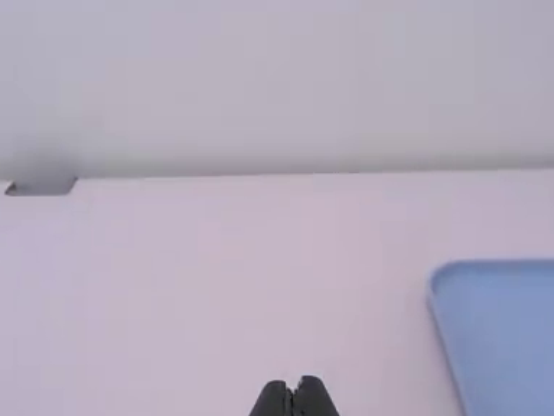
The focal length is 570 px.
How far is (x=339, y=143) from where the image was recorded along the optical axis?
22.94 inches

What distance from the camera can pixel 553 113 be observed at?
0.564 meters

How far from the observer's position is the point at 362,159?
0.592 m

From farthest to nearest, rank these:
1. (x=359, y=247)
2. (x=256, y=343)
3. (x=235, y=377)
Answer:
(x=359, y=247), (x=256, y=343), (x=235, y=377)

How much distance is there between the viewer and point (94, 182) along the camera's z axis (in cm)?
57.2

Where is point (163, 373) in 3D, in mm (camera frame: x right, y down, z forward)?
(-71, 104, 357)

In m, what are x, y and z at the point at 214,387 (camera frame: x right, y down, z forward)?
(-0.038, 0.109, 0.346)

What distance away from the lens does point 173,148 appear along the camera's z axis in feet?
1.927

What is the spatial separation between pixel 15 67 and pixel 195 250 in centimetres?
26.4

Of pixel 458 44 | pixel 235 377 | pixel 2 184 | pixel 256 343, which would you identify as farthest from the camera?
pixel 2 184

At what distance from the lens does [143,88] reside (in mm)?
555

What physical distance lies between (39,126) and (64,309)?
0.797ft

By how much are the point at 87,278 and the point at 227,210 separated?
13.8 cm

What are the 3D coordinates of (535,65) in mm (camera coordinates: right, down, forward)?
(252, -138, 540)

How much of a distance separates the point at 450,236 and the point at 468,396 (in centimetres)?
17.8

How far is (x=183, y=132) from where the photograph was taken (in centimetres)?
57.8

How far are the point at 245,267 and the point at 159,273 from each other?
2.64 inches

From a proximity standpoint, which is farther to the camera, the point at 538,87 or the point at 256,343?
the point at 538,87

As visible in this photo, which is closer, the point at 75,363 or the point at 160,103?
the point at 75,363

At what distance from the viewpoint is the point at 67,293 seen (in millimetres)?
425

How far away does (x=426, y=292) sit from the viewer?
1.354ft

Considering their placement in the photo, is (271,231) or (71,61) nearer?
(271,231)

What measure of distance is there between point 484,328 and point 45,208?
0.395 meters
